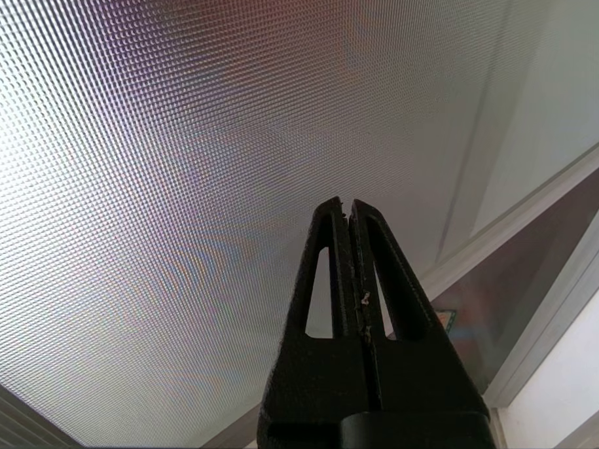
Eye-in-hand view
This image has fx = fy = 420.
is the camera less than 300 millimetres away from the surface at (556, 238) No.
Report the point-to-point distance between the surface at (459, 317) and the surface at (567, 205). 267 millimetres.
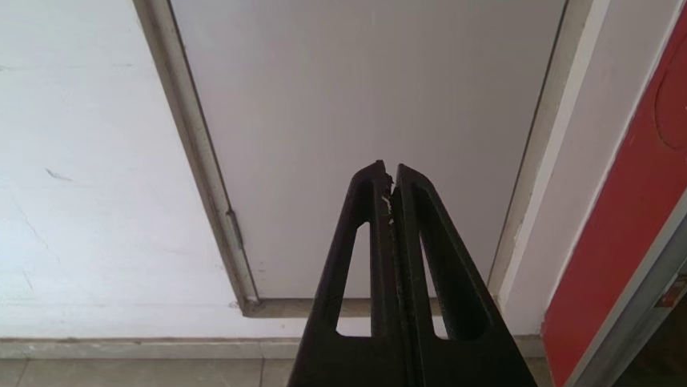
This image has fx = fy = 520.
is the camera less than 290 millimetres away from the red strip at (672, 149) No.
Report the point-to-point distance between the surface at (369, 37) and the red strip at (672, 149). 412 millimetres.
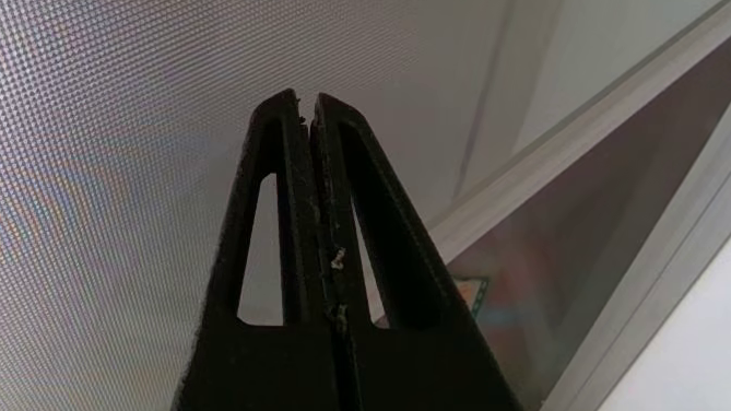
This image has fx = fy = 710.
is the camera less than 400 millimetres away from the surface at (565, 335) No.
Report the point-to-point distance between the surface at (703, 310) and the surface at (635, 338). 100 millimetres.
